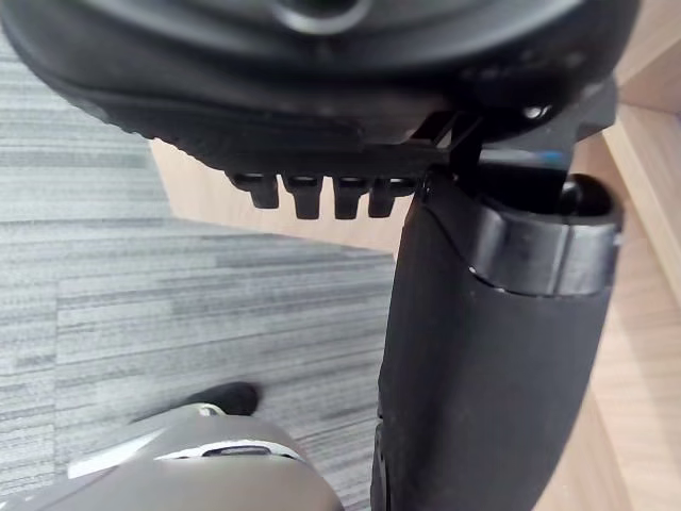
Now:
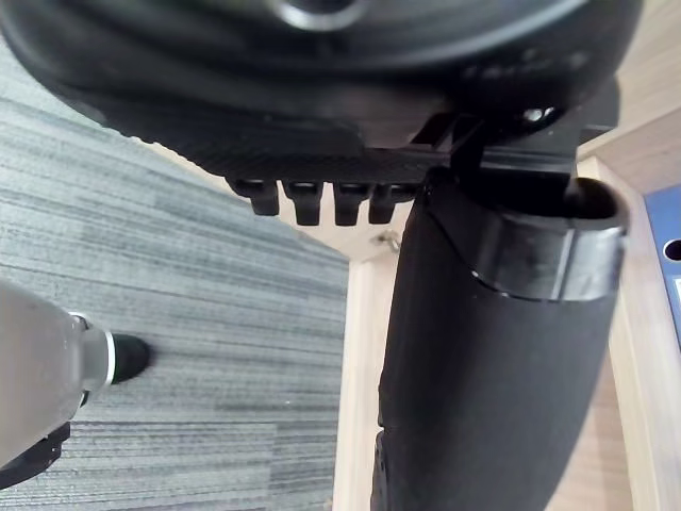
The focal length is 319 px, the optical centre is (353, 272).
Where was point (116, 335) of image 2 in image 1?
[226, 385]
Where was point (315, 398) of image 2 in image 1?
hidden
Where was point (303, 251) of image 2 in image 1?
[349, 260]
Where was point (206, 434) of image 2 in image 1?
[322, 443]
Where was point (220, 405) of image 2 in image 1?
[324, 415]
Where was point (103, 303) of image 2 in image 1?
[207, 361]
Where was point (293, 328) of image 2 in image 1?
[363, 332]
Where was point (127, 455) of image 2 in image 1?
hidden
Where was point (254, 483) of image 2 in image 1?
hidden
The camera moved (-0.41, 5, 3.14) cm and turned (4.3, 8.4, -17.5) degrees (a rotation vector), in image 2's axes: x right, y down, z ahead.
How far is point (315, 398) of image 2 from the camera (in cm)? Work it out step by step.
In image 1: hidden, so can't triangulate
Depth by eye: about 59.2 cm
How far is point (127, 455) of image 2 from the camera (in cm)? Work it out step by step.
In image 1: hidden, so can't triangulate
Depth by eye: about 43.7 cm
